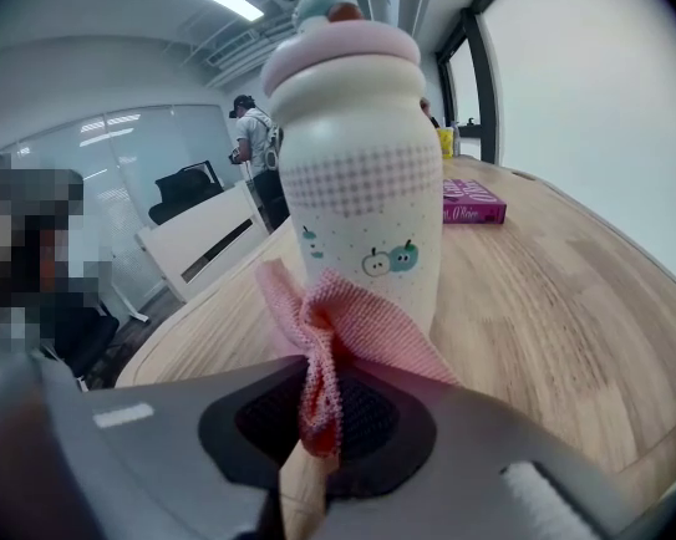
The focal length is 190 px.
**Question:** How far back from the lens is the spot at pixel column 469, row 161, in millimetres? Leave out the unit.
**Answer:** 698

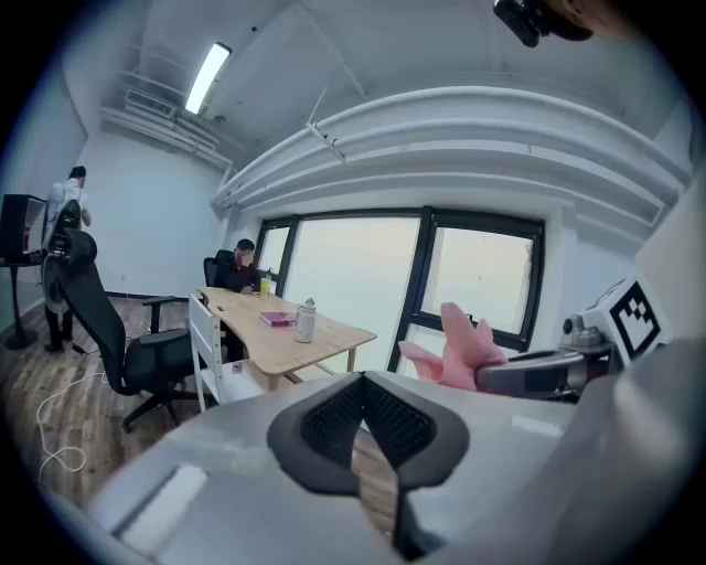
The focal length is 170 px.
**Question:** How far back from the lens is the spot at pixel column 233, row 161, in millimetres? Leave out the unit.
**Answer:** 2240

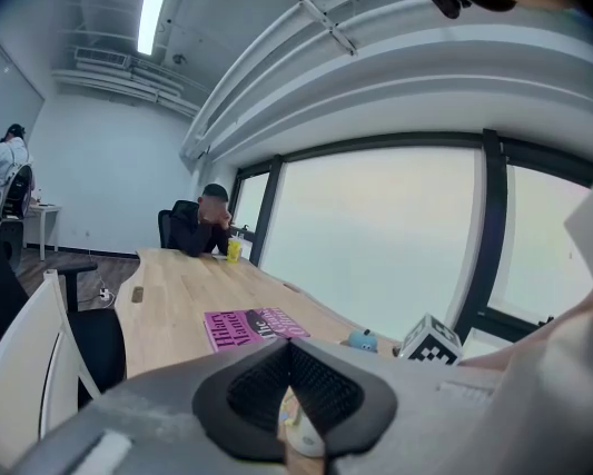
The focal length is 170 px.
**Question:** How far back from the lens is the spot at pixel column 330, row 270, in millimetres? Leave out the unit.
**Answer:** 1135

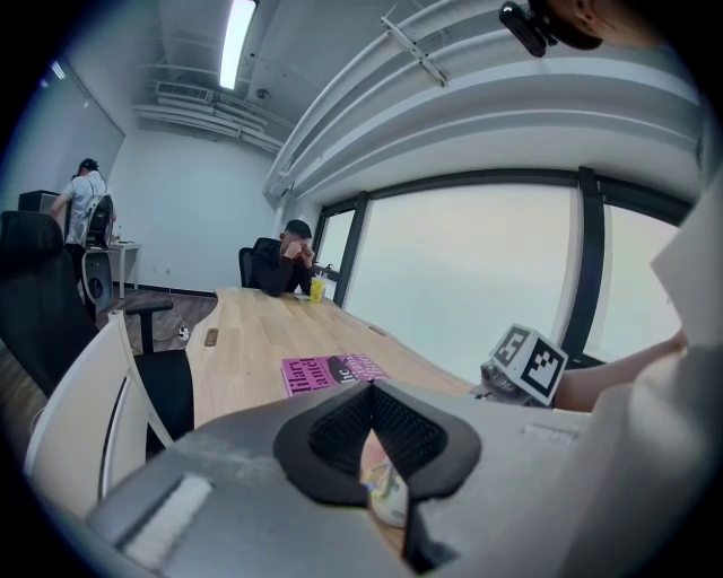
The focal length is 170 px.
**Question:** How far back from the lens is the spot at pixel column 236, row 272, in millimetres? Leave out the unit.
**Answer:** 2479

